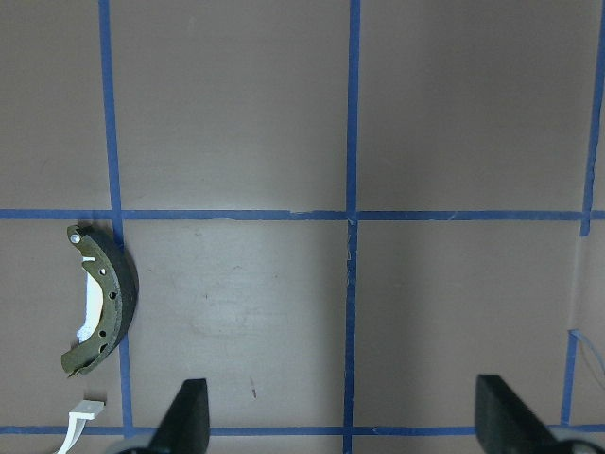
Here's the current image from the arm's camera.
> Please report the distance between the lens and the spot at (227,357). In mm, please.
468 millimeters
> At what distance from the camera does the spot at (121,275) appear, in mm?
434 millimeters
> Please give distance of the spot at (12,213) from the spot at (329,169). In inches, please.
12.8 inches
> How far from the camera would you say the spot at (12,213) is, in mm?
445 millimeters
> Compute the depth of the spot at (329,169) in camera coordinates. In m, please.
0.441 meters
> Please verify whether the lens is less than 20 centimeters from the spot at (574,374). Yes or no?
No
